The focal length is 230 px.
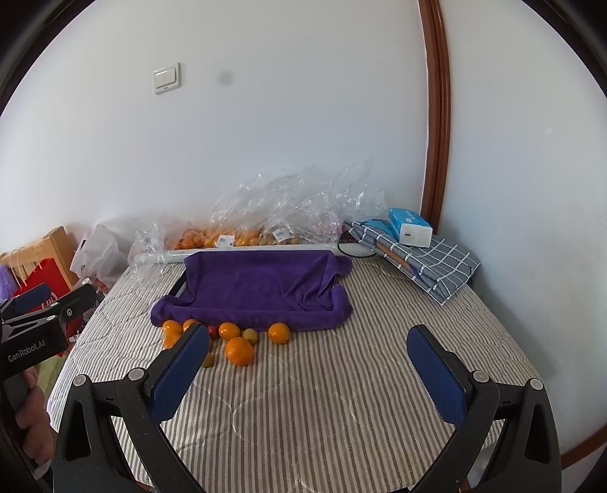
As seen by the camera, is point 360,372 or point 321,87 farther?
point 321,87

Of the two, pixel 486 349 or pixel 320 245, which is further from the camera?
pixel 320 245

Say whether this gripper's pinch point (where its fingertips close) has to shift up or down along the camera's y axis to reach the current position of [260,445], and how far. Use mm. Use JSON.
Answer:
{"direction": "down", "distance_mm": 186}

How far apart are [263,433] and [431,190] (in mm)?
768

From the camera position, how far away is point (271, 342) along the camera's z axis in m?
0.354

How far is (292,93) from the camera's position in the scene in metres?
0.519

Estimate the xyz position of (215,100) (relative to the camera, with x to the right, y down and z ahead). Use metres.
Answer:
(-0.254, -0.431, 0.502)

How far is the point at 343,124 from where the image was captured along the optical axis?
57.7 cm

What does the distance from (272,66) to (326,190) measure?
39.0cm

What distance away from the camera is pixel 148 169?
56.7cm

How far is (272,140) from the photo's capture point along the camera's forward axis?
1.914 feet

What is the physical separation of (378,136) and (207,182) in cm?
52.2

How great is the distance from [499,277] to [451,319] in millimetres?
217

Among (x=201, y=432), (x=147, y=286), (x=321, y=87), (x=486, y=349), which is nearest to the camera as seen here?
(x=201, y=432)

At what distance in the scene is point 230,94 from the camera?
19.67 inches

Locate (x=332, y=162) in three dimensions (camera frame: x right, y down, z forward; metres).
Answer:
(0.073, -0.271, 0.633)

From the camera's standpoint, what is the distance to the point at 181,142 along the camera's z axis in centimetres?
54.8

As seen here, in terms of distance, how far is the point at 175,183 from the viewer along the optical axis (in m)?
0.607

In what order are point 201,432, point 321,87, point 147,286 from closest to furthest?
1. point 201,432
2. point 147,286
3. point 321,87

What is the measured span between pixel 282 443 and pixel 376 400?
0.436 feet

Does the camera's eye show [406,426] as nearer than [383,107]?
Yes

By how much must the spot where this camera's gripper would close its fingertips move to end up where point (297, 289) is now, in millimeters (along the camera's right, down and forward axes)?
(-20, 28, 331)

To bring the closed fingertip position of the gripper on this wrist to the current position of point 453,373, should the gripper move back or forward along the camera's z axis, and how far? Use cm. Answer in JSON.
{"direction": "back", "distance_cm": 6.2}

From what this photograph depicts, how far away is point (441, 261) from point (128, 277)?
2.699ft

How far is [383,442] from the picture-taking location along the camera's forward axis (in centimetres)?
20.2

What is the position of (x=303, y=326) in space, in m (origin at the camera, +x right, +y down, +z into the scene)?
(-0.007, 0.111, 0.363)

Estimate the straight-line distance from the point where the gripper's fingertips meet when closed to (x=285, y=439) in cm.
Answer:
20.1
